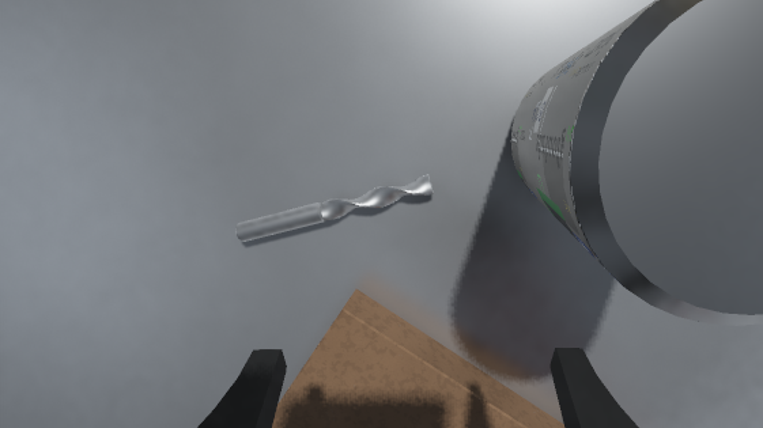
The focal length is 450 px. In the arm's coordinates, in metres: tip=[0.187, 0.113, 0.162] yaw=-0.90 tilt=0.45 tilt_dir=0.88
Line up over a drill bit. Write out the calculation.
Drill bit: at (328, 209)
Where the gripper would land: (443, 239)
Offset right in the image ≈ -0.052 m
Offset up in the image ≈ 0.015 m
Image right, in the arm's axes = (cos(yaw), sin(yaw)) = (cos(-0.90), sin(-0.90)) = (0.622, -0.783)
Image up, in the arm's axes = (-sin(yaw), cos(yaw)) = (0.783, 0.622)
Move = offset right × image right + offset up × image up = -0.052 × (0.622, -0.783) + 0.015 × (0.783, 0.622) = (-0.021, 0.050) m
Target = tip + move = (0.187, 0.113) + (-0.021, 0.050) = (0.166, 0.163) m
Length of the move = √((-0.021)² + 0.050²) = 0.054 m
Lined up already (within 0.02 m)? 0.054 ≥ 0.02, so no
